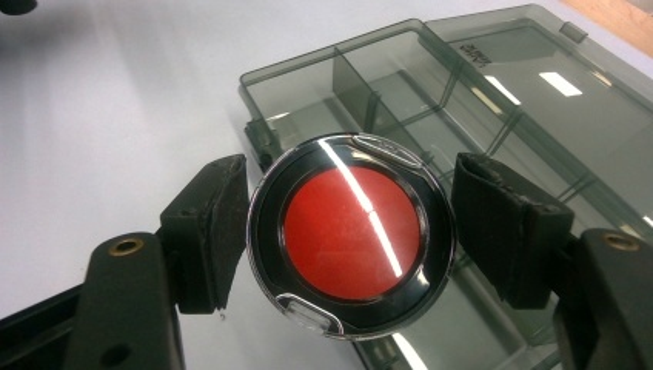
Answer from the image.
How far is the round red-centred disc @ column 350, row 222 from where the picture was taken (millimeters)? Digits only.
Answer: 88
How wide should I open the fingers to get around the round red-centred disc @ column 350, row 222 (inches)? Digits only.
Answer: 1.4
